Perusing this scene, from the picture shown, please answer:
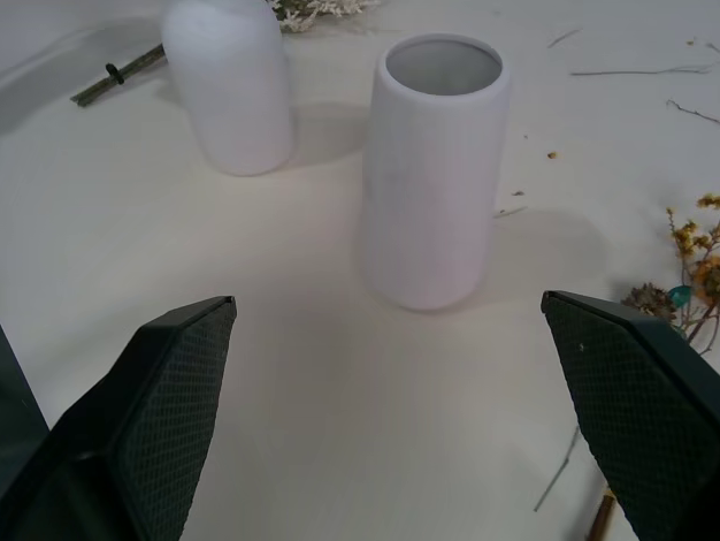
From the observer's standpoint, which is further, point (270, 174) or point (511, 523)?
point (270, 174)

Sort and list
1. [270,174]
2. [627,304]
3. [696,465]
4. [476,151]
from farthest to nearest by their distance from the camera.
[270,174], [627,304], [476,151], [696,465]

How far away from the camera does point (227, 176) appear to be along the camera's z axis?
0.354m

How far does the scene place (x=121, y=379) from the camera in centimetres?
6.4

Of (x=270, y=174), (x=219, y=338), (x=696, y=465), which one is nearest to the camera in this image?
(x=696, y=465)

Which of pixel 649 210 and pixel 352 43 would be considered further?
pixel 352 43

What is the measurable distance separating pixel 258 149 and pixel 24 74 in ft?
0.945

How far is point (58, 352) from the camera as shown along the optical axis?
0.268m

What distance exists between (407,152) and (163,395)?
6.43 inches

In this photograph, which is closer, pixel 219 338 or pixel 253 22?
pixel 219 338

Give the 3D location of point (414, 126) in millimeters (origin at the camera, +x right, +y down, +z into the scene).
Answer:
(23, -62, 193)

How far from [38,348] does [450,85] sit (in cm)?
27.8

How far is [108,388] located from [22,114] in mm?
458

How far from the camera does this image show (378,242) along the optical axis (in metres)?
0.257

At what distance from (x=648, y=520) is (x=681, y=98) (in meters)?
0.460

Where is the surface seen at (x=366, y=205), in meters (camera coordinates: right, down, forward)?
(0.003, -0.036, 0.253)

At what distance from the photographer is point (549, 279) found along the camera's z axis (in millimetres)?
293

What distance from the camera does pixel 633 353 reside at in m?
0.072

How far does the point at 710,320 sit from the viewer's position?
0.273 metres

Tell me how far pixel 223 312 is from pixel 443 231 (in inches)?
6.24

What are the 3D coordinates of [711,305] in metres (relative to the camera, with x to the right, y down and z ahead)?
(0.213, 0.021, 0.275)

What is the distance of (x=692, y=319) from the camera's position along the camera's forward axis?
0.895 ft

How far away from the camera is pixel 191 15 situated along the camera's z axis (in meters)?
0.268
